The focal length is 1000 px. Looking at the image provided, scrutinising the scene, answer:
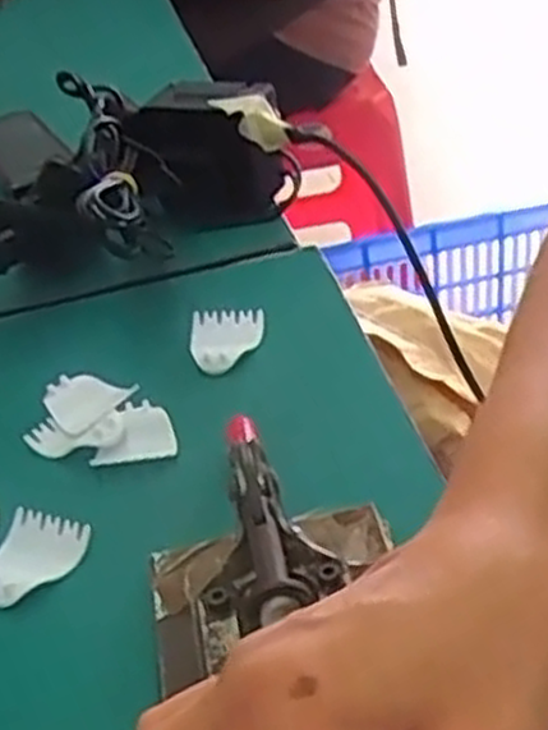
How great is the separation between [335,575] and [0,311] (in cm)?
32.0

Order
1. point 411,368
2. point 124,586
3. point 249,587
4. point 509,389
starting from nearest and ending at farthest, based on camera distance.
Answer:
point 509,389 < point 249,587 < point 124,586 < point 411,368

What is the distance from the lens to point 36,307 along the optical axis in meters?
0.599

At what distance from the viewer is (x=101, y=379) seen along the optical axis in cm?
52.2

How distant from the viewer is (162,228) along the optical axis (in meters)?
0.629

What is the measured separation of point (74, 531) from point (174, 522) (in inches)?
1.73

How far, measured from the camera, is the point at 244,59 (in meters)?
1.392

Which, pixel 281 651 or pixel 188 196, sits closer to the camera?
pixel 281 651

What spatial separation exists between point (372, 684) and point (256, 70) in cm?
129.6

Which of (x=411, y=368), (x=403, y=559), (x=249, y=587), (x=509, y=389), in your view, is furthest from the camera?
(x=411, y=368)

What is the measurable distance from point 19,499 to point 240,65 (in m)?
1.049

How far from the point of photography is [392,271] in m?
1.316

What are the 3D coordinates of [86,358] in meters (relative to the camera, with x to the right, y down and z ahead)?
(-0.100, -0.003, 0.538)

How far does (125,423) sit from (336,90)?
45.60 inches

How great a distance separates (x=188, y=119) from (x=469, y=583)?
450 millimetres

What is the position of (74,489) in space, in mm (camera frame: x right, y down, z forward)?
(-91, 57, 456)

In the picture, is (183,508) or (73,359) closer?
(183,508)

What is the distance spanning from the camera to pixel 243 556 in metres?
0.367

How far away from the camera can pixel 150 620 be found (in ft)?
1.280

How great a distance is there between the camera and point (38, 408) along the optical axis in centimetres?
50.7

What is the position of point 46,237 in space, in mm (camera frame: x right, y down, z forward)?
(-129, -72, 580)

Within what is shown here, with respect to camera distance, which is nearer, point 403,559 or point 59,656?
point 403,559

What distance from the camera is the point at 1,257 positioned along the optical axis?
0.567 m
